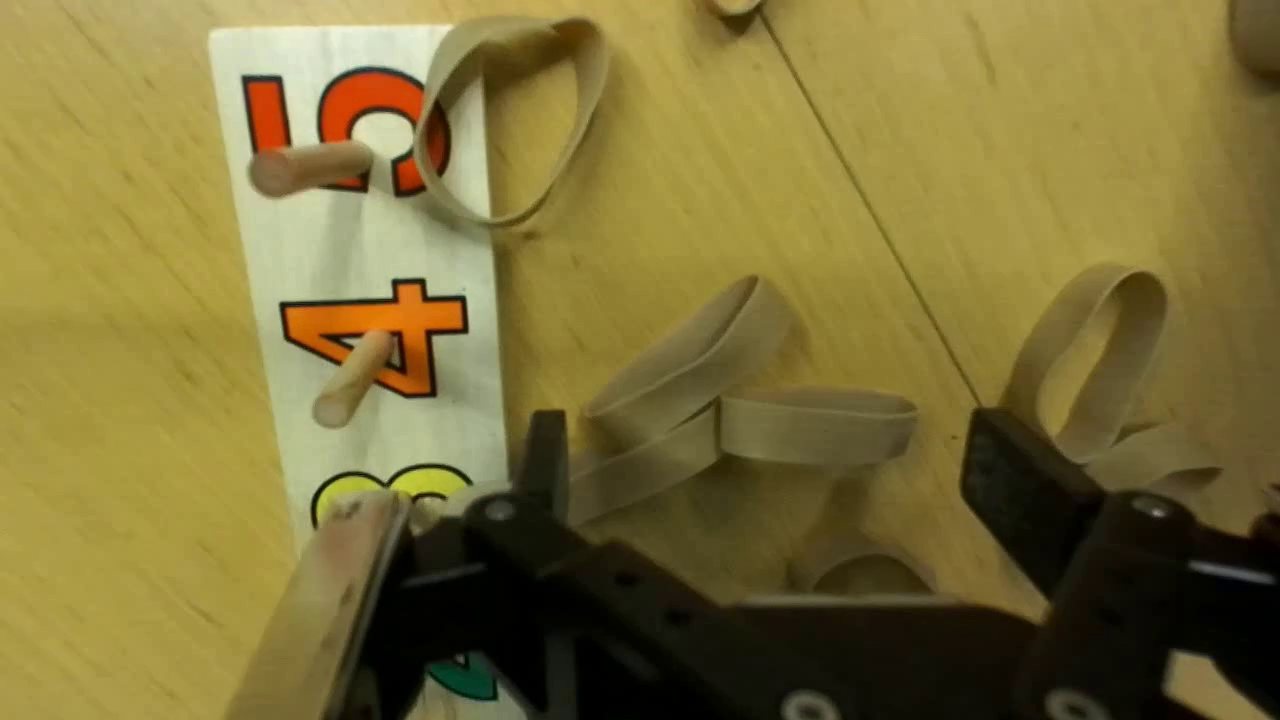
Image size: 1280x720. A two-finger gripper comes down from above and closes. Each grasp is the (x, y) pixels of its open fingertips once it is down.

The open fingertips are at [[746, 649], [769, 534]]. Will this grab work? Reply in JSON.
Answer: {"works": false, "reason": "misses"}

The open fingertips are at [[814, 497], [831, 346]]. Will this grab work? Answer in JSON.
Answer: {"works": true}

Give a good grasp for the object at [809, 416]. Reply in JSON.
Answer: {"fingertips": [[805, 489], [827, 356]]}

